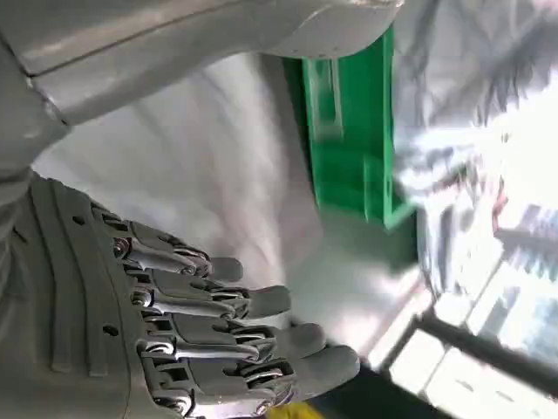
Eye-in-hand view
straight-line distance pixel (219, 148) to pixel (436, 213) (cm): 45.1
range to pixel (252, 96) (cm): 31.8
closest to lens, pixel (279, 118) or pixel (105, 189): pixel (105, 189)
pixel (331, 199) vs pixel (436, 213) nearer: pixel (331, 199)
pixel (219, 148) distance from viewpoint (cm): 30.9
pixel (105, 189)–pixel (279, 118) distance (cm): 16.9
